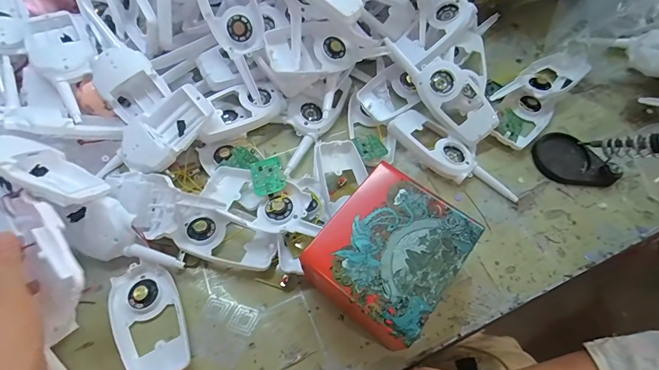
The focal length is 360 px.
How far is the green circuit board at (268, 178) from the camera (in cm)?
37.6
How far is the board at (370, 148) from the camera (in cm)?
42.0
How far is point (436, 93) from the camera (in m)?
0.410
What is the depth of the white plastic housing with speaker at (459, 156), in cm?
42.0
